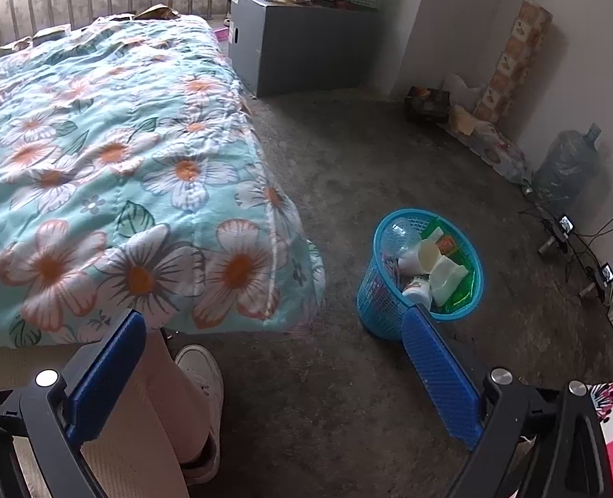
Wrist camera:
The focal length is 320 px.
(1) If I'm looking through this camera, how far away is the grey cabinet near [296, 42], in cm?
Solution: Estimated at 108.4 cm.
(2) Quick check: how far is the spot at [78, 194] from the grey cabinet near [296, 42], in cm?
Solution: About 120.9 cm, straight-line.
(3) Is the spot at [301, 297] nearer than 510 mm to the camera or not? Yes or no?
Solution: yes
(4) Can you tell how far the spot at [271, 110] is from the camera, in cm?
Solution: Close to 117.1 cm.
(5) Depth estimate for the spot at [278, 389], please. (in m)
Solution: 0.613 m or so.
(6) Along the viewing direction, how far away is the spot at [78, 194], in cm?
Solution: 17.4 cm from the camera.
